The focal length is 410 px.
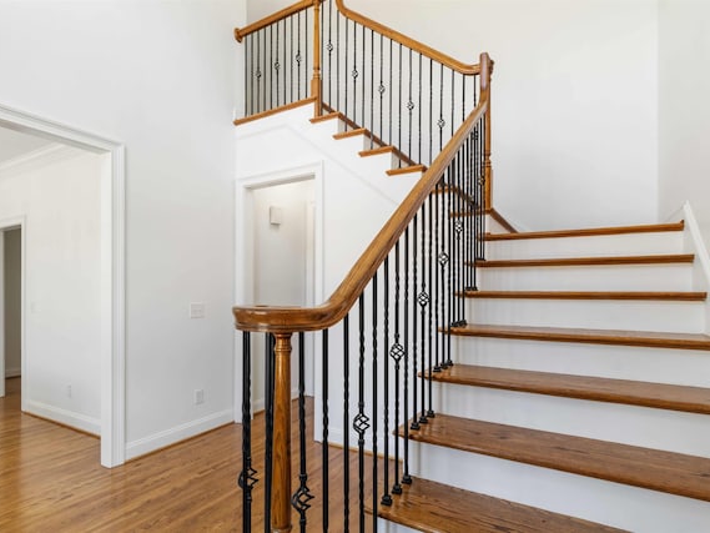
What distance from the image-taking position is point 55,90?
2573mm

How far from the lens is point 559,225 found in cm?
363

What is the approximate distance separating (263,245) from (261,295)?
1.61 feet

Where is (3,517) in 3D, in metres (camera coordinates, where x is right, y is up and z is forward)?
(-1.85, -1.32, 2.24)

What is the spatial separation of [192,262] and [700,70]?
3.48m

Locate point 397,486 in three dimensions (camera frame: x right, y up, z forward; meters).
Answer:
(0.15, -0.79, 1.48)

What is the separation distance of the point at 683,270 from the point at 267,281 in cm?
331

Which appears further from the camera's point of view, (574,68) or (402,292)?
(574,68)

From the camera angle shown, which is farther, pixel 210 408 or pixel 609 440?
pixel 210 408

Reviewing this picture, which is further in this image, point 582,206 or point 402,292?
point 582,206

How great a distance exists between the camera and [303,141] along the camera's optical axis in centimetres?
337

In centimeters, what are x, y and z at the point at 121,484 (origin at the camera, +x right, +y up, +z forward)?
(-142, -133, 256)

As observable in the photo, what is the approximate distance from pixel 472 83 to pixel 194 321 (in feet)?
10.9

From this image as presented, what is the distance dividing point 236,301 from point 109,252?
112 centimetres

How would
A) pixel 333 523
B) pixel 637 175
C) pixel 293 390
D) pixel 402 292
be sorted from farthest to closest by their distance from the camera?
pixel 293 390, pixel 637 175, pixel 402 292, pixel 333 523

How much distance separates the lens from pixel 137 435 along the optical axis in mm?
2962

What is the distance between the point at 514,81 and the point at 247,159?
2.59 metres

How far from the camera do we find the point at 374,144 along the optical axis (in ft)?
11.8

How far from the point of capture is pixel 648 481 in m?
1.16

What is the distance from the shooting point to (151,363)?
10.1 ft

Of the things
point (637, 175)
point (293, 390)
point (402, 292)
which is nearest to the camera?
point (402, 292)

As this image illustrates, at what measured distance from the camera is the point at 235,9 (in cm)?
381

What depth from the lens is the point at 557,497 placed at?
1314 mm
